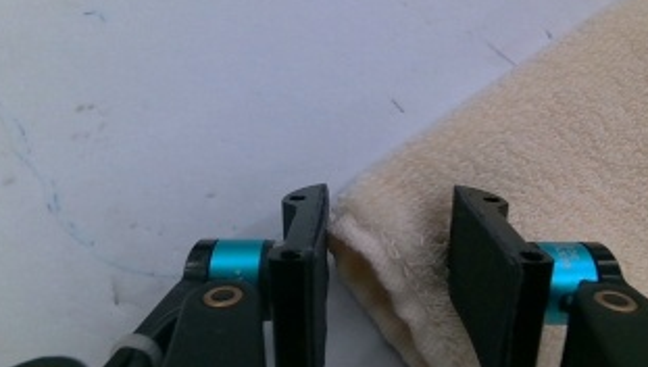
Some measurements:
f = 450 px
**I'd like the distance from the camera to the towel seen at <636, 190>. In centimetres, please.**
around 10.9 cm

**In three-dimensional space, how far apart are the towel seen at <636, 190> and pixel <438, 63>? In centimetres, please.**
around 6.7 cm

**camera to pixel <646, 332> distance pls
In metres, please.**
around 0.060 m

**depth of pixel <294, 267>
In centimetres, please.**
around 6.9 cm

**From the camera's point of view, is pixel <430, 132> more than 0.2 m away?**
no

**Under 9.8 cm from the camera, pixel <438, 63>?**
no

